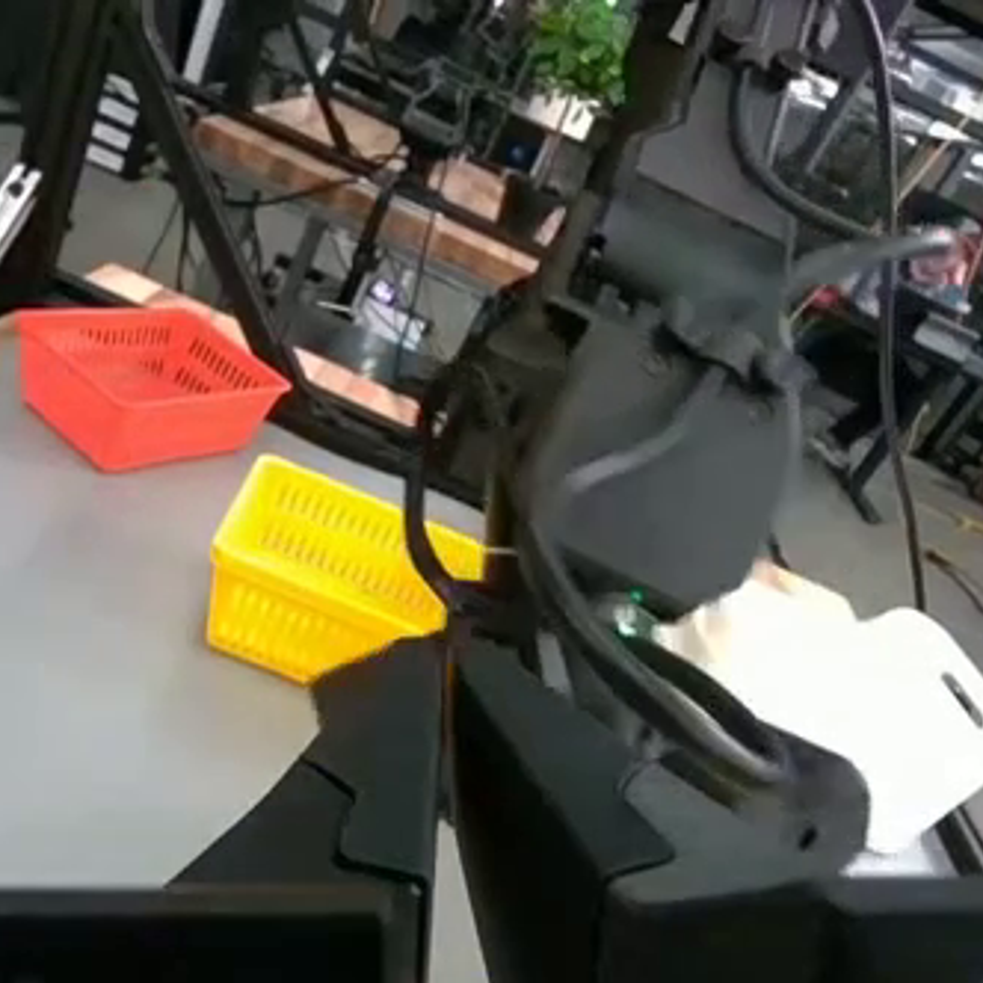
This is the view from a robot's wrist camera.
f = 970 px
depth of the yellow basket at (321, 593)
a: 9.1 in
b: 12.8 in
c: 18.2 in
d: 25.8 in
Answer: c
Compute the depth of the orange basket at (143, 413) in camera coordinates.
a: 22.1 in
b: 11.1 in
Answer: a
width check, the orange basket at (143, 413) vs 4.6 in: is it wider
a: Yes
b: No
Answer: a
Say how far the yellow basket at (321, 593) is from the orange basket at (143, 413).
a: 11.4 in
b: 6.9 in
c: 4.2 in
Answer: b
